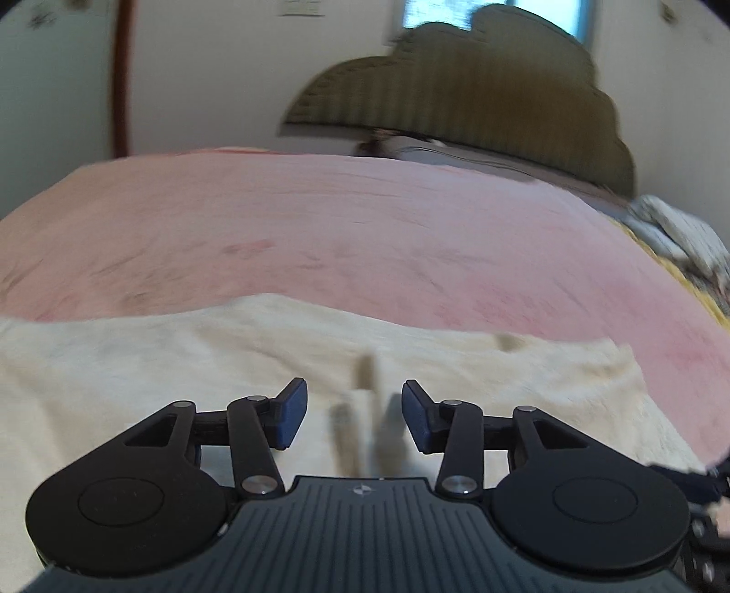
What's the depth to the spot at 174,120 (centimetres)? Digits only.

111

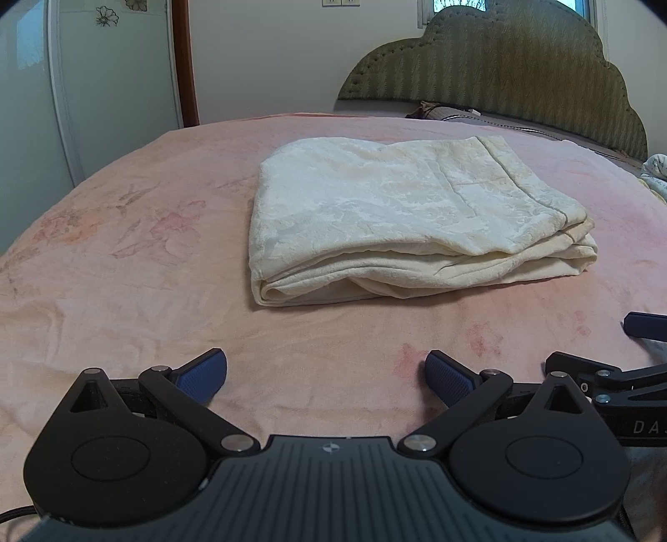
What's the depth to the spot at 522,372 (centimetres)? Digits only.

14

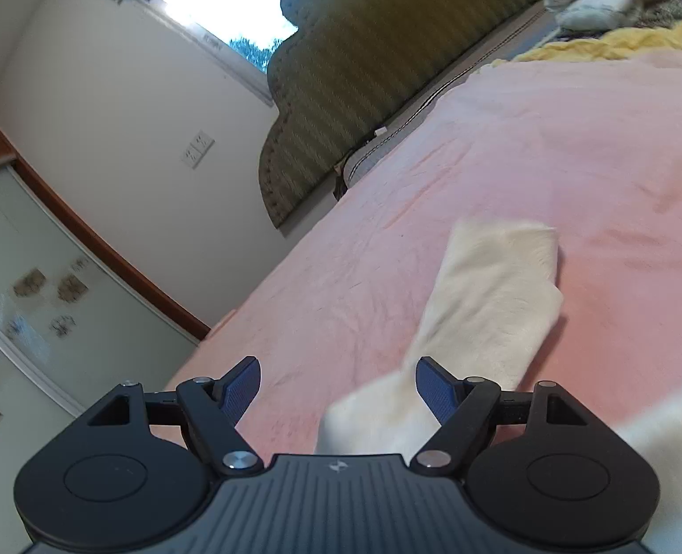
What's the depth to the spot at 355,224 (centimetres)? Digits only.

49

